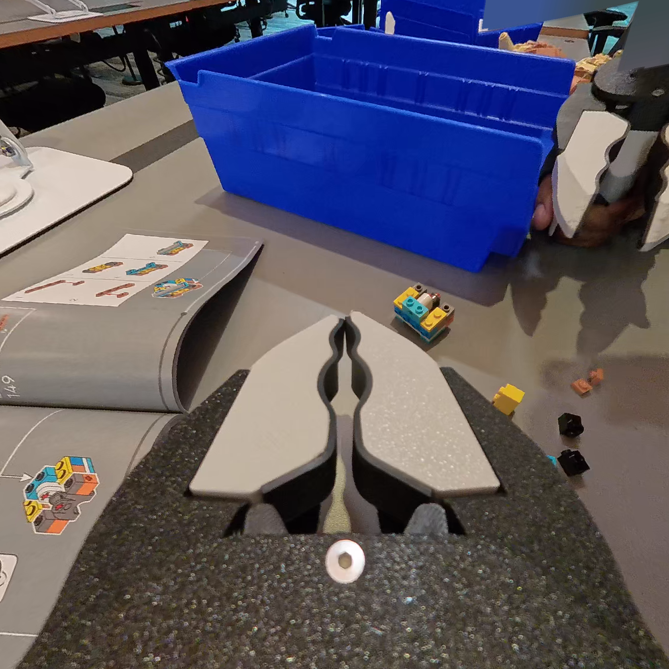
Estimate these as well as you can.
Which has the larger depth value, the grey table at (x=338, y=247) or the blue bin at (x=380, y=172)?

grey table

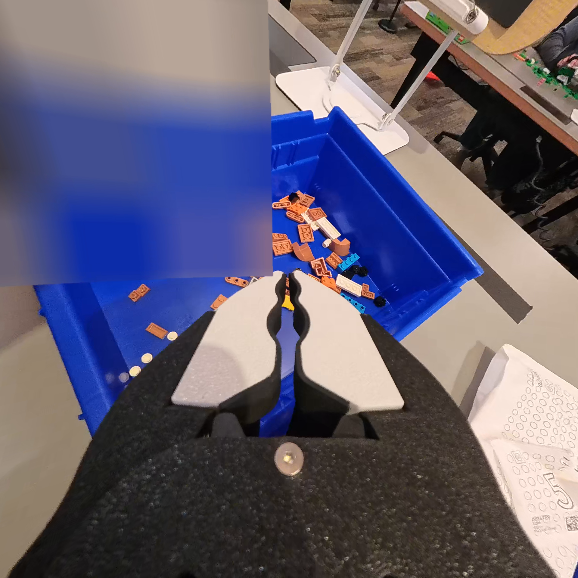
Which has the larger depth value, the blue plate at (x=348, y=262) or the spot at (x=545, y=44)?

spot at (x=545, y=44)

